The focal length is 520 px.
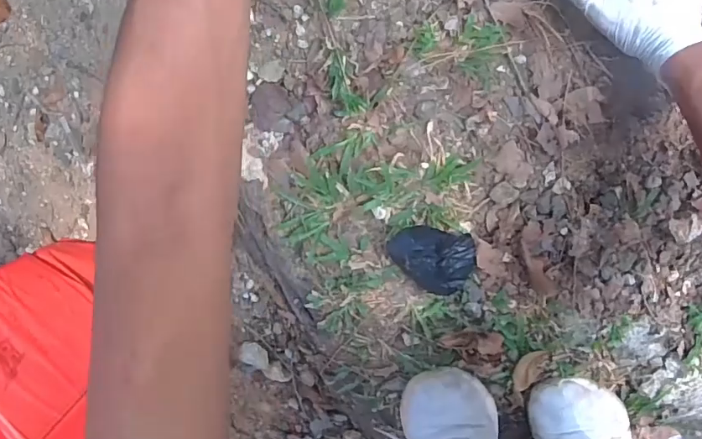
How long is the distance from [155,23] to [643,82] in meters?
0.397

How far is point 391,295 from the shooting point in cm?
53.1

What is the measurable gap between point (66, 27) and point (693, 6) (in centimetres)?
61.6

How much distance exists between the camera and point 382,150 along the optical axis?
457mm

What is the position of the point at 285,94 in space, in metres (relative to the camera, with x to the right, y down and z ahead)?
(-0.060, -0.112, 0.455)

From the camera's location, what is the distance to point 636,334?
49.1cm

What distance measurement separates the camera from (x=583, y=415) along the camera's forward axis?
51.9 cm

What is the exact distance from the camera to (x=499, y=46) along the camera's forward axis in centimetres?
40.3

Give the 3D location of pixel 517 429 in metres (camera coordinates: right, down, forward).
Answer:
(0.213, 0.279, 0.609)

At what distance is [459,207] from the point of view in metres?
0.477

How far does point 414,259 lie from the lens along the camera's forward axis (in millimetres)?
482

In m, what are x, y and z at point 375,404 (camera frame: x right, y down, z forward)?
(0.030, 0.228, 0.607)

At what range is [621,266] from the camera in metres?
0.470

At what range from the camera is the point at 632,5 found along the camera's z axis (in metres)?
0.325

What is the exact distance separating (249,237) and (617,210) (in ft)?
1.196
